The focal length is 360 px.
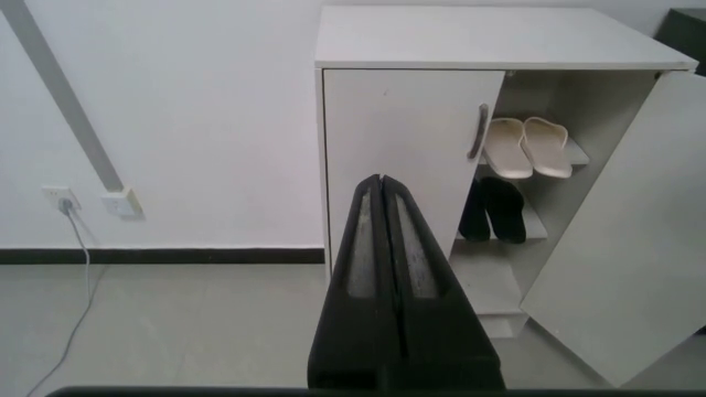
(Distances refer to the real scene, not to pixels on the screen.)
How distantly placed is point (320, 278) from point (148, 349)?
517 mm

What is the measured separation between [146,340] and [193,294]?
0.17 m

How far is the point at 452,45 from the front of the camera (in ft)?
1.67

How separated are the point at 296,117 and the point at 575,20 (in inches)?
22.83

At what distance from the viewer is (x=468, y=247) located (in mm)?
1064

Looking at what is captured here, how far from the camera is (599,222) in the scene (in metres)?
0.67

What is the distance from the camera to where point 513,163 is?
0.64 meters

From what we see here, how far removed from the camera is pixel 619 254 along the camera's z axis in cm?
66.1

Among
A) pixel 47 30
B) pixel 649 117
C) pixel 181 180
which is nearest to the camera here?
pixel 649 117

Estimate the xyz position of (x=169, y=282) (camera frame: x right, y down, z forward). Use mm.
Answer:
(-577, 255, 1133)

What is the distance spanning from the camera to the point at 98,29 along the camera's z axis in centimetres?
70.3

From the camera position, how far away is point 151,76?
76.8cm

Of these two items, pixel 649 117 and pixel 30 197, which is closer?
pixel 649 117

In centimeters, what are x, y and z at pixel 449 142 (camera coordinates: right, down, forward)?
(15.2, -9.3, 56.2)

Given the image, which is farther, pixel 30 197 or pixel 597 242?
pixel 30 197

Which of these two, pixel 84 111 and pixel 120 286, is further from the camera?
pixel 120 286

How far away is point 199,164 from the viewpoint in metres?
0.93

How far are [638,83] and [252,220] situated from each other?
3.051 feet

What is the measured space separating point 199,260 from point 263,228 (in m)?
0.26

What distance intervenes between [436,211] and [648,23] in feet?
1.95

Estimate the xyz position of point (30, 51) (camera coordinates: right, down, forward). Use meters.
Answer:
(-0.646, -0.303, 0.719)

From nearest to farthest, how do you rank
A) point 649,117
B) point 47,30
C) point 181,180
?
point 649,117, point 47,30, point 181,180

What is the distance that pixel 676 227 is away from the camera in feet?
1.87
